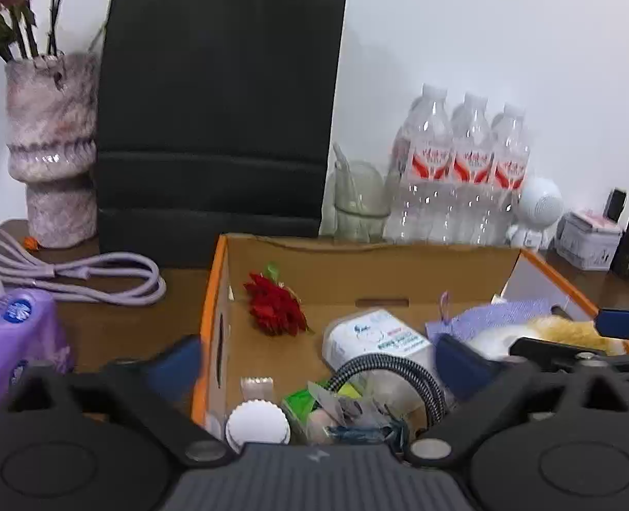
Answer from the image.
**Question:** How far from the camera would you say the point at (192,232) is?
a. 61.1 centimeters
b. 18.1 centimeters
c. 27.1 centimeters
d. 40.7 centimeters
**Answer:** d

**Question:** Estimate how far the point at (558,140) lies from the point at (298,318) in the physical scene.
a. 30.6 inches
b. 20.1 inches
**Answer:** b

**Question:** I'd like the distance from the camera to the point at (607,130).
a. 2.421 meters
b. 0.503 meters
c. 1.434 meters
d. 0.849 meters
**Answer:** b

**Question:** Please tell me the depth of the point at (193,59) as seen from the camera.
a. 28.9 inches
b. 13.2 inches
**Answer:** b

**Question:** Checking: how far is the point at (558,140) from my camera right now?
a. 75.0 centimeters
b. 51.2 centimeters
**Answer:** b

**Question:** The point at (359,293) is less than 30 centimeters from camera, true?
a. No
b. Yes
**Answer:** a

